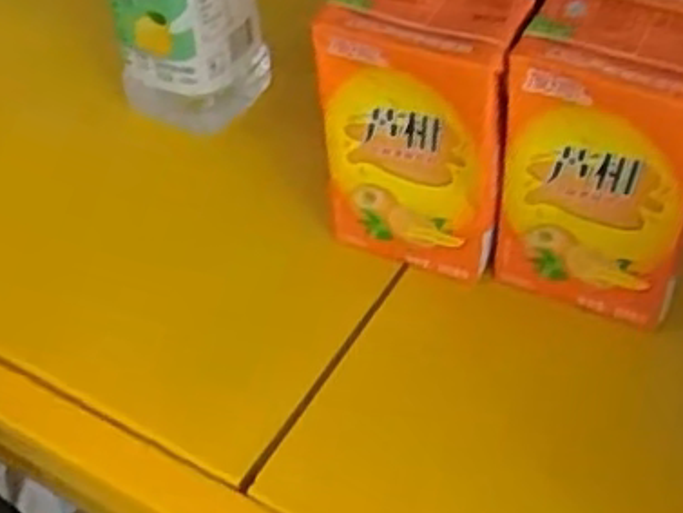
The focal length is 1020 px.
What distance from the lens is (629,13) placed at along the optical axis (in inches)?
13.14

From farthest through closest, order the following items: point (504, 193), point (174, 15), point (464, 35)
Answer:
point (174, 15)
point (504, 193)
point (464, 35)

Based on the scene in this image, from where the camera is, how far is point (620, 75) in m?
0.31

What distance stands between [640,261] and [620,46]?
7.9 centimetres

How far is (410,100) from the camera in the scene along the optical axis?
35.5 centimetres

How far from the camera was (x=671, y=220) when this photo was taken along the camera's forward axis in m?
0.34

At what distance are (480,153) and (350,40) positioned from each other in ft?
0.19

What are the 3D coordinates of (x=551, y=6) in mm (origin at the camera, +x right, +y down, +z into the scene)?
(69, -82, 341)

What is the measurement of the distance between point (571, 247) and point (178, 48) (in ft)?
0.62

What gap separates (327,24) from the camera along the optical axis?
1.159ft

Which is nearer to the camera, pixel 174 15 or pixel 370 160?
pixel 370 160

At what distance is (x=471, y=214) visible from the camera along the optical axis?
37.9cm

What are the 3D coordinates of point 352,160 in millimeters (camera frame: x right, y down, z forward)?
(4, -36, 389)

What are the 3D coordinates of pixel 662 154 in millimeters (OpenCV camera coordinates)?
(99, -31, 322)

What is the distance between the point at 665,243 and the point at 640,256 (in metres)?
0.01

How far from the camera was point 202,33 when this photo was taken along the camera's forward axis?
0.44m

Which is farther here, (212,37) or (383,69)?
(212,37)

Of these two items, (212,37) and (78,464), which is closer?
(78,464)

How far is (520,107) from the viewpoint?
0.34 m

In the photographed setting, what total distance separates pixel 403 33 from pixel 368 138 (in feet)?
0.16

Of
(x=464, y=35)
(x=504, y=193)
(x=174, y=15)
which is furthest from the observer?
(x=174, y=15)

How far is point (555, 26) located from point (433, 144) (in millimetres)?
59

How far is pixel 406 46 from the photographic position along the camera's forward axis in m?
0.34
